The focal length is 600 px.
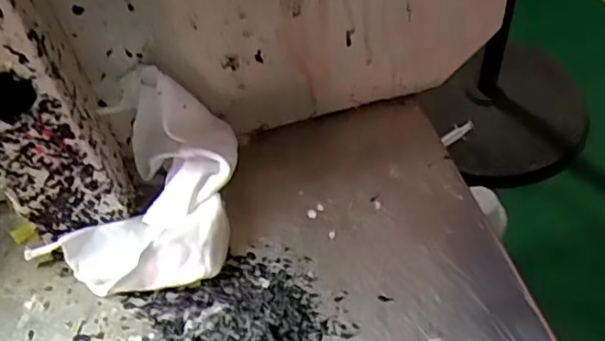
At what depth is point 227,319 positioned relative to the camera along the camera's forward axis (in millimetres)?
240

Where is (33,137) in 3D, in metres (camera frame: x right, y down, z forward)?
(-0.099, -0.012, 0.221)

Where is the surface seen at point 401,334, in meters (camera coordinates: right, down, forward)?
(0.040, 0.065, 0.240)

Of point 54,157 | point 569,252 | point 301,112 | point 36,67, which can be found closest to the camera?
point 36,67

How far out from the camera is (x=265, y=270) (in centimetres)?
26.2

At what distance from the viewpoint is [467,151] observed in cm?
118.7

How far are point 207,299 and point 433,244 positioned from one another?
10.0cm

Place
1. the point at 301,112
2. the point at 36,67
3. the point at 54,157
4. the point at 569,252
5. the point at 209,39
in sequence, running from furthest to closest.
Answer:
the point at 569,252 → the point at 301,112 → the point at 209,39 → the point at 54,157 → the point at 36,67

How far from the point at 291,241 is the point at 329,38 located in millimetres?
94

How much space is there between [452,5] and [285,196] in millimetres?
119

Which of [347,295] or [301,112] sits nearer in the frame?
[347,295]

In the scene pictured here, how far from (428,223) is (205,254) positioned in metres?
0.10

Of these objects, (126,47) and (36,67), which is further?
(126,47)

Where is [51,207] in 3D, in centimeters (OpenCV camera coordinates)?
(-10.5, 1.5, 25.1)

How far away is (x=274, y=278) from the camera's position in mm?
259

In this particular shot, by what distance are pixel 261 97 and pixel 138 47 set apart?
66 millimetres

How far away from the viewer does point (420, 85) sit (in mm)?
317

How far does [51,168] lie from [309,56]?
123 mm

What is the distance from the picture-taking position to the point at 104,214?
0.868 feet

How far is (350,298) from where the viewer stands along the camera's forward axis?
9.85 inches

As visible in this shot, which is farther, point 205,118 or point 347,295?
point 205,118

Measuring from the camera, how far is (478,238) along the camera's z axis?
267mm

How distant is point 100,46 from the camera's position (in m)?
0.25
